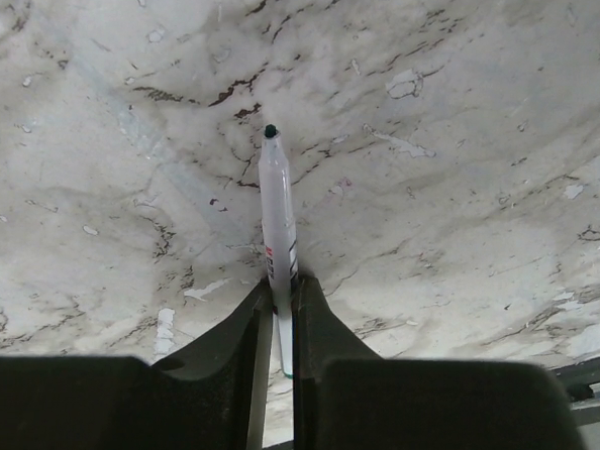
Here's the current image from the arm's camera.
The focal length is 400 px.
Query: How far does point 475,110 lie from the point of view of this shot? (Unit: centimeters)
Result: 10.3 cm
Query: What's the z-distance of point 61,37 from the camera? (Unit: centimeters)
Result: 8.2 cm
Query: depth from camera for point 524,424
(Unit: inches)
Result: 1.2 in
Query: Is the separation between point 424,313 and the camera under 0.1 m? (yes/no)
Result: No
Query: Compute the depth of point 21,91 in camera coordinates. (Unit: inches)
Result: 3.5 in
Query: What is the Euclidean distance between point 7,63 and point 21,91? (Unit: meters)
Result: 0.006 m
